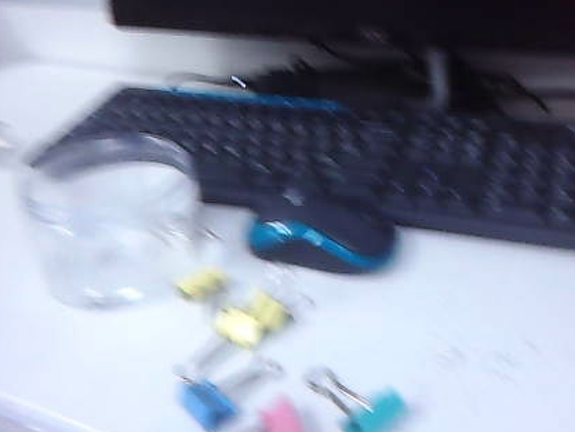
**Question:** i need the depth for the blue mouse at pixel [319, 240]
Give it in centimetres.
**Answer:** 37.0 cm

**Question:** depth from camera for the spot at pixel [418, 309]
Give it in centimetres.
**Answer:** 34.8 cm

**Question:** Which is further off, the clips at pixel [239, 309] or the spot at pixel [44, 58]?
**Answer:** The spot at pixel [44, 58]

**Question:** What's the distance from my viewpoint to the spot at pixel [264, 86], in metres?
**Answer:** 0.589 m

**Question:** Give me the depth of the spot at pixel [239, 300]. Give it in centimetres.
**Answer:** 36.6 cm

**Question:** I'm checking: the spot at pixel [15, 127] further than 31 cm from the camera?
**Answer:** Yep

